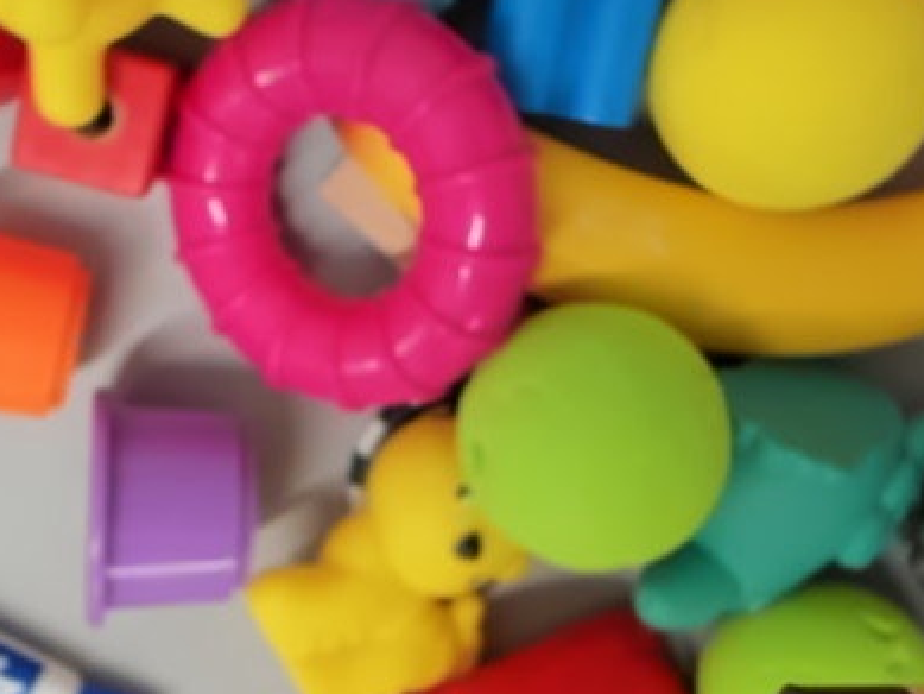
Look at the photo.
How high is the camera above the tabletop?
30.8 centimeters

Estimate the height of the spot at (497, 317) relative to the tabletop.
5.0 centimeters

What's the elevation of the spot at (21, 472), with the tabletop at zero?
0.0 centimeters

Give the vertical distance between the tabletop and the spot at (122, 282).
0.0 centimeters

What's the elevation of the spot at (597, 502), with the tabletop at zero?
7.5 centimeters

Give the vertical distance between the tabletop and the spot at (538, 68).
3.2 centimeters

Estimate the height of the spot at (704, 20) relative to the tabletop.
4.1 centimeters

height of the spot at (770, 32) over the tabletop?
4.9 centimeters

